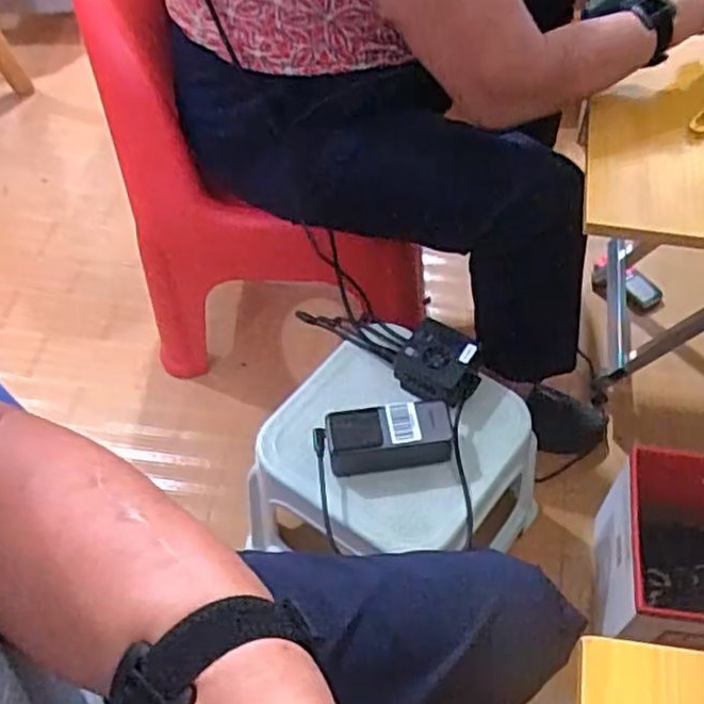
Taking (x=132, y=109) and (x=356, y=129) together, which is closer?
(x=356, y=129)

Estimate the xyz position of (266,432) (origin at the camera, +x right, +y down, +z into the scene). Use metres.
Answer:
(-0.092, 0.094, 0.858)

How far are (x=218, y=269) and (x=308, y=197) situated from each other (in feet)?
0.58

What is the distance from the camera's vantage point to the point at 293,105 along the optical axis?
0.90 m

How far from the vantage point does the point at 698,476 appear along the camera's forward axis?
0.90 m

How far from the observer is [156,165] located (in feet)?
3.35

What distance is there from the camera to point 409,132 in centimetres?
87.9

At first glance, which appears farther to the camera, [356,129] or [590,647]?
[356,129]

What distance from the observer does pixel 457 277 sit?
1360mm

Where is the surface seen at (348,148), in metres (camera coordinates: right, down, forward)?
(0.002, -0.232, 0.911)

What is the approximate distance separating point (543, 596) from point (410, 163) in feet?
1.81

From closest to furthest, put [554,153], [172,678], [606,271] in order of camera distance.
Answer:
[172,678], [554,153], [606,271]

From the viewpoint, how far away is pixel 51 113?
1.73 metres

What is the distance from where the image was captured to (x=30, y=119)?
5.702 feet

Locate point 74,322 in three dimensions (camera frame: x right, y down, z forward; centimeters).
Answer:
(-47.2, -4.4, 138.6)

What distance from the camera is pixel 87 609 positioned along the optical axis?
11.28 inches

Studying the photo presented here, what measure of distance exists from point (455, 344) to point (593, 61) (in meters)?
0.33

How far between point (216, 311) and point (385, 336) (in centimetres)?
44.3

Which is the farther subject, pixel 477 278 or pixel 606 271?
pixel 606 271

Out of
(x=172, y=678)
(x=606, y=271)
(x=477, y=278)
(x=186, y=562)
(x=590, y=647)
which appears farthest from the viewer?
(x=606, y=271)

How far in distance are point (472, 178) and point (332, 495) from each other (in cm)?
39.2

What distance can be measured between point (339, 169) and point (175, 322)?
1.306 ft

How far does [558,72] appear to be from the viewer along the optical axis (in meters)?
0.80
